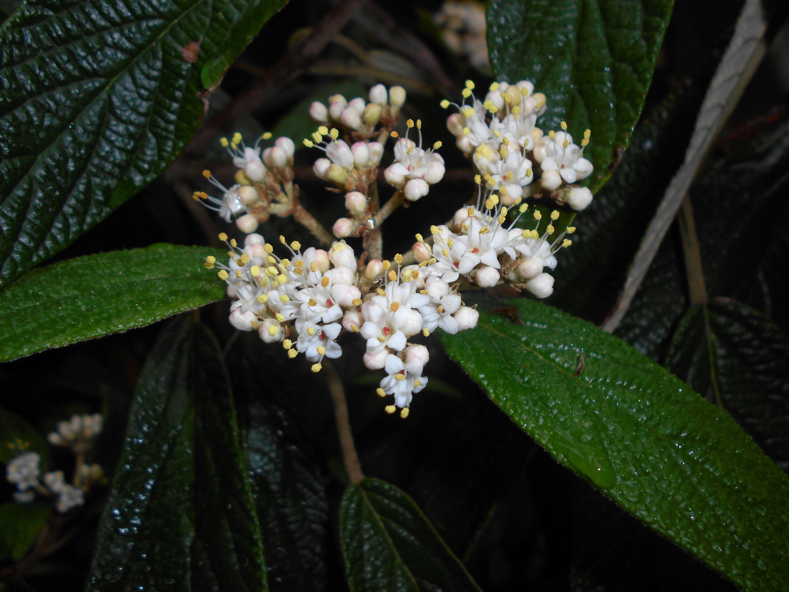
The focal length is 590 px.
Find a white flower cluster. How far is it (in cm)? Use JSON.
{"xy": [342, 305], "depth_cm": 9.1}
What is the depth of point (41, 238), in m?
0.09
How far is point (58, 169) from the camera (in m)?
0.09
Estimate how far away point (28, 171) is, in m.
0.09
